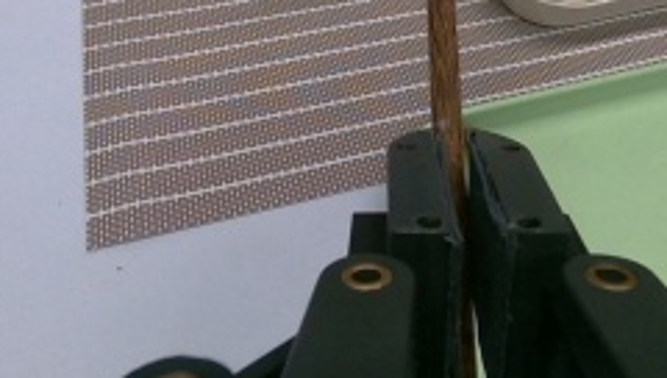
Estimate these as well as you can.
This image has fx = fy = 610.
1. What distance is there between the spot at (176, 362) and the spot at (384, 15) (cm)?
20.7 centimeters
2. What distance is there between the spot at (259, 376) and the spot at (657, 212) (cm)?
16.9 centimeters
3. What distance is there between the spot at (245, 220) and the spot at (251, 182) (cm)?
1.5 centimeters
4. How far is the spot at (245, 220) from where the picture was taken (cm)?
20.1 centimeters
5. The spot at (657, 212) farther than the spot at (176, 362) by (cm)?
12.8 centimeters
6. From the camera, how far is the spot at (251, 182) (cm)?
20.8 centimeters
